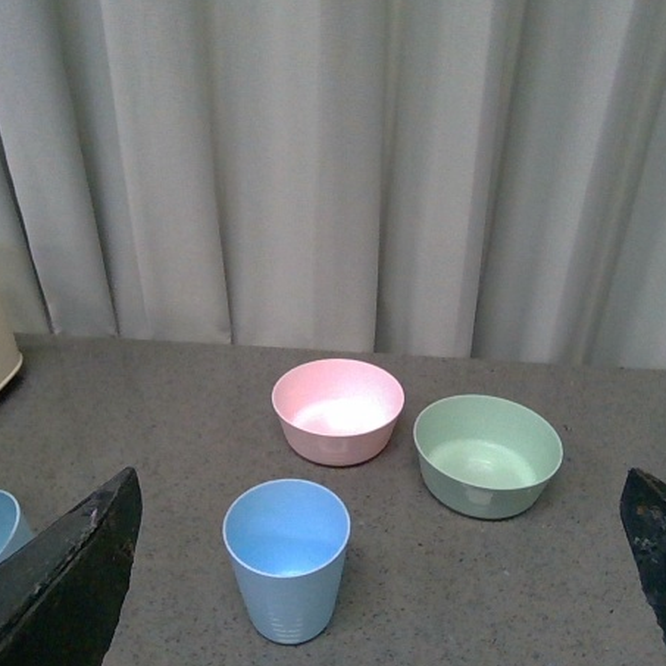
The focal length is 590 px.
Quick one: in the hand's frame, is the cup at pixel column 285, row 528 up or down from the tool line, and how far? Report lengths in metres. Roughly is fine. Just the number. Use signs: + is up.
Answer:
-0.24
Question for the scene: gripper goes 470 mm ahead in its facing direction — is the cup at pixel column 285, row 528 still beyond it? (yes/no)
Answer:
No.
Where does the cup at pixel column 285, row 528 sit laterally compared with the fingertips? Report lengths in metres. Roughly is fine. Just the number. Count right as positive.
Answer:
-0.03
